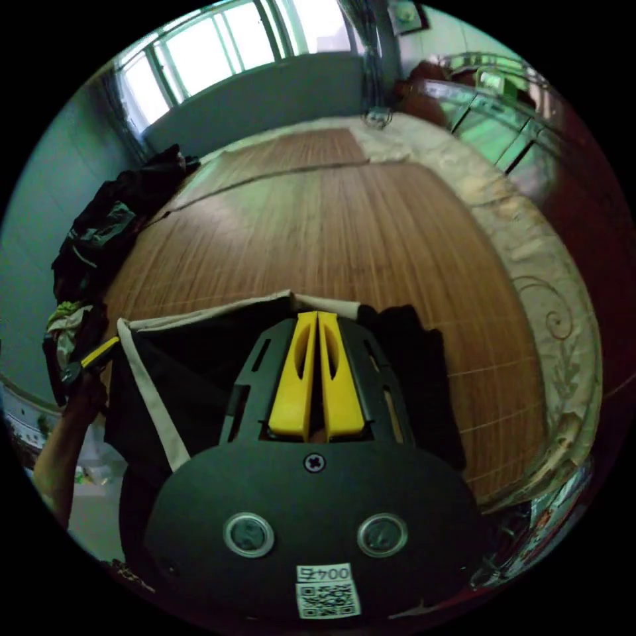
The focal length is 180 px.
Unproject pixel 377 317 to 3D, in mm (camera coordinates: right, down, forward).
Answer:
(50, -5, 157)

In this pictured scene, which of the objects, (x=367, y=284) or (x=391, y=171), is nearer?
(x=367, y=284)

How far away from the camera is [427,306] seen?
21.1 cm

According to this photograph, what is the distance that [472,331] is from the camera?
0.186 meters

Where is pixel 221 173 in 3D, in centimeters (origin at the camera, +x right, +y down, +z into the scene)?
(-39.3, -59.3, 52.4)

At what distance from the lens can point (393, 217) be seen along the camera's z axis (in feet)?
0.932

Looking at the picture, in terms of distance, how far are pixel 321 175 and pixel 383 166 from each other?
0.174 m

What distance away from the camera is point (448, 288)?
0.215 m

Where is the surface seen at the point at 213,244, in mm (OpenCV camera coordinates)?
(-226, -166, 331)

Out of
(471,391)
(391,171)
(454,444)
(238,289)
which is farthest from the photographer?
(391,171)

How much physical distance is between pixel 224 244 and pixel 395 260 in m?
0.319

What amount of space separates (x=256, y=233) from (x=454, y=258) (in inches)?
13.75

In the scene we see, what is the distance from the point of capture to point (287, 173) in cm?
40.9

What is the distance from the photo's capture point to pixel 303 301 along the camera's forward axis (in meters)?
0.193

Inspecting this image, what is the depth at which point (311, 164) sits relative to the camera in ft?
1.353

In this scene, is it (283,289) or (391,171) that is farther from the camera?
(391,171)

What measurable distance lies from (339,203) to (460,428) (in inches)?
16.07

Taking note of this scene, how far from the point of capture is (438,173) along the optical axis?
33.4 centimetres

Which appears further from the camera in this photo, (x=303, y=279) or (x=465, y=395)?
(x=303, y=279)

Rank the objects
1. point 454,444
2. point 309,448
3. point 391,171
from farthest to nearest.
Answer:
point 391,171
point 454,444
point 309,448

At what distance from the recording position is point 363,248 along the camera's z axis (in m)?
0.264

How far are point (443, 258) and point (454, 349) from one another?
0.474 feet

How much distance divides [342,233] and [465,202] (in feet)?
1.017
